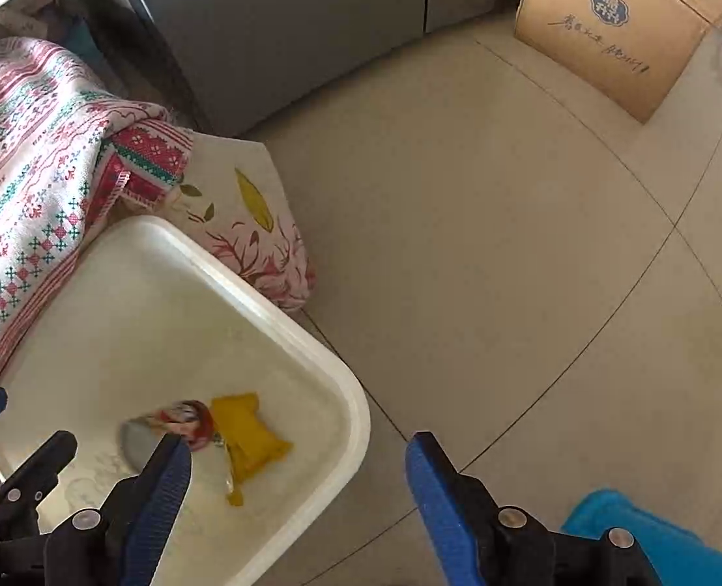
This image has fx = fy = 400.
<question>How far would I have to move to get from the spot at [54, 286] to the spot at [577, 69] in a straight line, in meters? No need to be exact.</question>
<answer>0.89</answer>
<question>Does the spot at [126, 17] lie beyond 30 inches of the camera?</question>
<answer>no</answer>
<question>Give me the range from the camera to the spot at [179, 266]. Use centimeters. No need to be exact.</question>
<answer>27</answer>
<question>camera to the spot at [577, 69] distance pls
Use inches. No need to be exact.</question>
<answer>25</answer>
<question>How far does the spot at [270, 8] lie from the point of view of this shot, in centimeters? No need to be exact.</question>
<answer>38</answer>
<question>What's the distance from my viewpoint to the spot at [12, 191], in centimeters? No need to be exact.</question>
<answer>19</answer>
